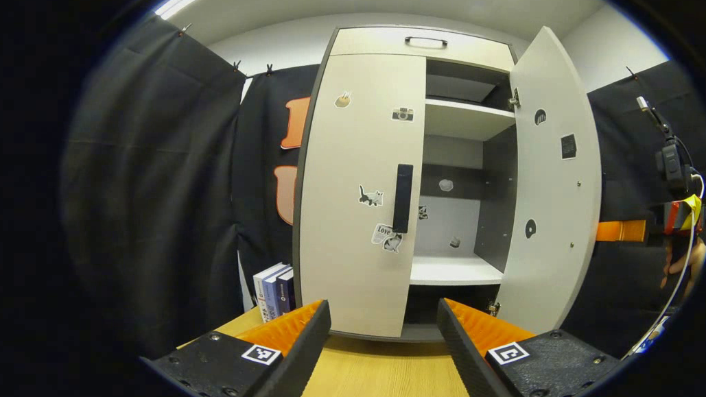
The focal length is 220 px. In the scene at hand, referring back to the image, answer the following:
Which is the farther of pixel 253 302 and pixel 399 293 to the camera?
pixel 253 302

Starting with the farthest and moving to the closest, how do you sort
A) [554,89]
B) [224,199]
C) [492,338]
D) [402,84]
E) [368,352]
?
[224,199]
[368,352]
[402,84]
[554,89]
[492,338]

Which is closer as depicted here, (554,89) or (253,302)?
(554,89)

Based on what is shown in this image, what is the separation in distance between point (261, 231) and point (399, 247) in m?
0.89

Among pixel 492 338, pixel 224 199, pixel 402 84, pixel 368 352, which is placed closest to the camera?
pixel 492 338

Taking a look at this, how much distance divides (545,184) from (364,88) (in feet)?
1.51

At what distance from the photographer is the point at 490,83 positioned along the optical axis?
47.3 cm

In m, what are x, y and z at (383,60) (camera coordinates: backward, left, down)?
(-0.450, -0.061, -0.396)

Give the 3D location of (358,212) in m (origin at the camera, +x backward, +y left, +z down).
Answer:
(-0.465, -0.011, 0.033)

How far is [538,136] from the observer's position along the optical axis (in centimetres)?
30.1

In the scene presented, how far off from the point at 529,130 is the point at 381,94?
0.35m

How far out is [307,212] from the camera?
1.607 ft

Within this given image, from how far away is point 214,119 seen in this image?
88.2cm

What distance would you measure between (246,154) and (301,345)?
3.855 ft

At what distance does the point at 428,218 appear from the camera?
728mm

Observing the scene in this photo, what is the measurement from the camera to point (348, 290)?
0.48m

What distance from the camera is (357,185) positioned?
463mm

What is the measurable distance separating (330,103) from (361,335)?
678 mm

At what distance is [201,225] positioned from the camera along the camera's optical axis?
859 mm

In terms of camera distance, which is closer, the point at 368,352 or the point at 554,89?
the point at 554,89

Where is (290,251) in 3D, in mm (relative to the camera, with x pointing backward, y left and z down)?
(-1066, 326, 308)

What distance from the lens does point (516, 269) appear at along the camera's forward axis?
1.179ft

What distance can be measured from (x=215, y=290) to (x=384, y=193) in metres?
1.07
